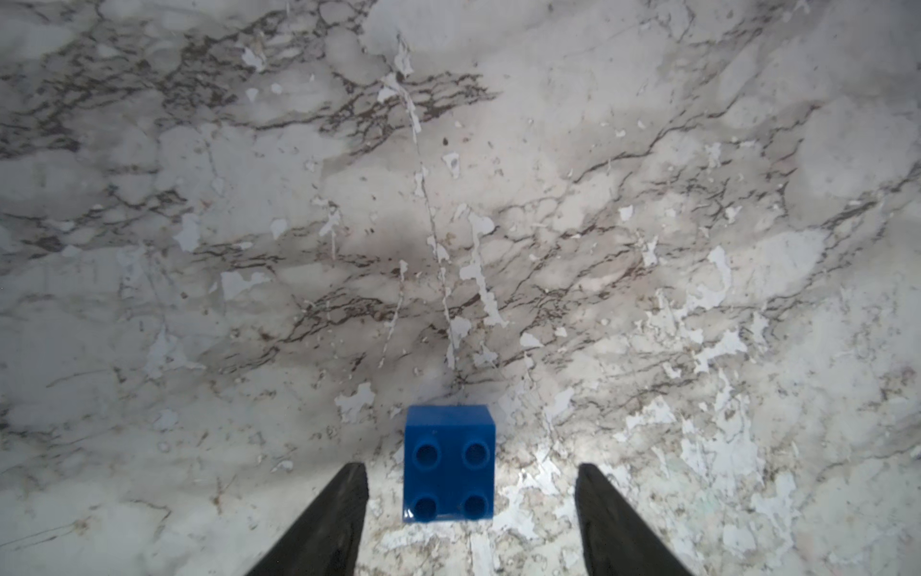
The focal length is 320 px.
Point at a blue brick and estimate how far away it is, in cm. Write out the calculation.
Pixel: (449, 459)
Opposite edges: (404, 462), (494, 464)
Span in pixels = sqrt((494 - 404)**2 + (464 - 462)**2) = 90 px
Physical span ~ 3.0 cm
Distance = focal length * physical span / span in pixels = 320 * 3.0 / 90 = 10.7 cm
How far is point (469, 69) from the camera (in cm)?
13.1
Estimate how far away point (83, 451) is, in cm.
11.6
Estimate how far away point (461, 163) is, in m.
0.13
